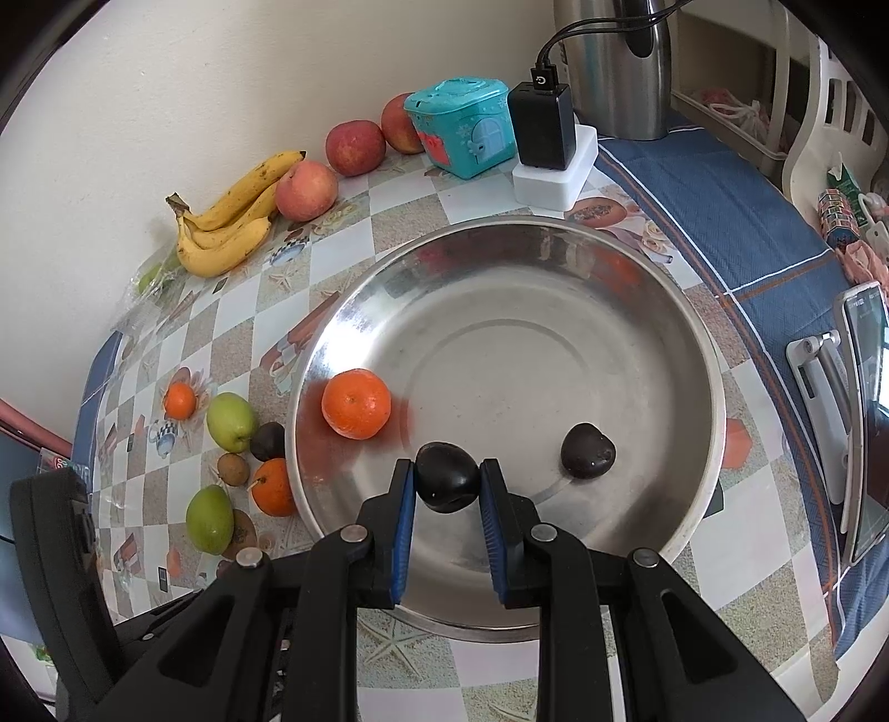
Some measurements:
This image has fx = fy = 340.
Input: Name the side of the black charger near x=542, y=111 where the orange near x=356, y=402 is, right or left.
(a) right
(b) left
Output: b
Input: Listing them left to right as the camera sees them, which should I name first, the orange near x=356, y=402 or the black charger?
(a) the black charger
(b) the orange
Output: b
